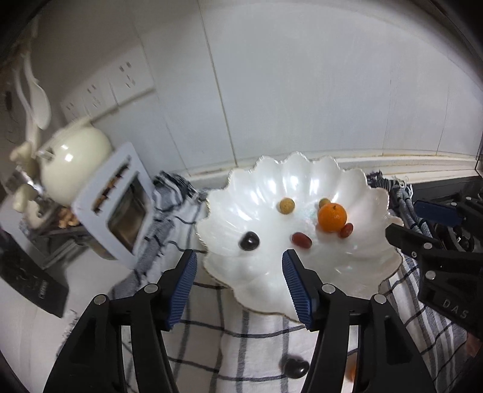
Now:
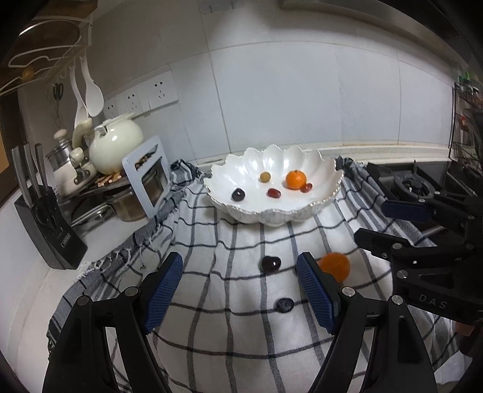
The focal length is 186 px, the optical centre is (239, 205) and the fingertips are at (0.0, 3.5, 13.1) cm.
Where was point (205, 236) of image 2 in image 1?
[205, 308]
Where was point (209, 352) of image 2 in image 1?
out of view
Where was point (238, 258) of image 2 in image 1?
[253, 350]
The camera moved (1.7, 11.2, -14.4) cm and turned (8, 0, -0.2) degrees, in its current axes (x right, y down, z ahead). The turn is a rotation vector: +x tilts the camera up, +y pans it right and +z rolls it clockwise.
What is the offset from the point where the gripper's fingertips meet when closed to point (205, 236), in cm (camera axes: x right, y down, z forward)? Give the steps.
Same point in image 1: (205, 308)
Lens distortion: too large to triangulate
Depth ≈ 34.5 cm
Right of the camera ≈ -6.4 cm
Down from the camera ≈ 5.9 cm
From the fingertips = (right, down, depth) - fingertips = (-6.4, 5.9, 34.5) - (0.0, 3.5, 13.1) = (-6.4, 2.4, 21.4) cm
If I closed now, would that point be between the fingertips? no
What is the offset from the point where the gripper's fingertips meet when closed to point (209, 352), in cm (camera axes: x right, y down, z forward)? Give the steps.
Same point in image 1: out of view, so can't triangulate
Depth ≈ 17.1 cm
Right of the camera ≈ -3.6 cm
Down from the camera ≈ 17.8 cm
From the fingertips = (right, down, depth) - fingertips = (-3.6, 17.8, 17.1) - (0.0, 3.5, 13.1) = (-3.6, 14.3, 4.0) cm
If I closed now, would that point be between the fingertips? no
